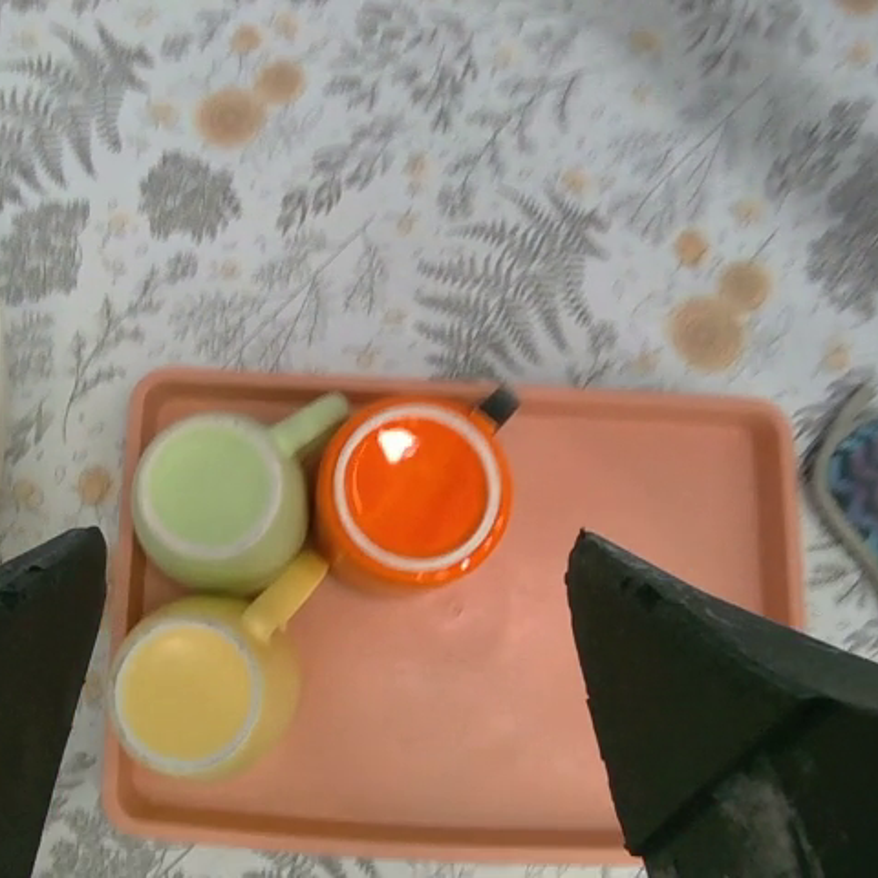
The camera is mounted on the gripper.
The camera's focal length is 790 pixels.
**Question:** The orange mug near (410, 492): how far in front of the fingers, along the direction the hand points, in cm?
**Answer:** roughly 11.7 centimetres

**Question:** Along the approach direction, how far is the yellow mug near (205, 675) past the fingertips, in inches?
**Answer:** roughly 1.6 inches

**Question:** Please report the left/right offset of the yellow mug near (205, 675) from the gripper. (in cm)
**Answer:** left 4.8 centimetres

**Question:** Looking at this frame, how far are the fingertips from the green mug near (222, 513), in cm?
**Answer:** roughly 16.5 centimetres

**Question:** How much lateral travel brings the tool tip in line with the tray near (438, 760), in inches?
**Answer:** right 1.9 inches

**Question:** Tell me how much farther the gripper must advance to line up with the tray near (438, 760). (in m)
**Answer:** roughly 0.048 metres

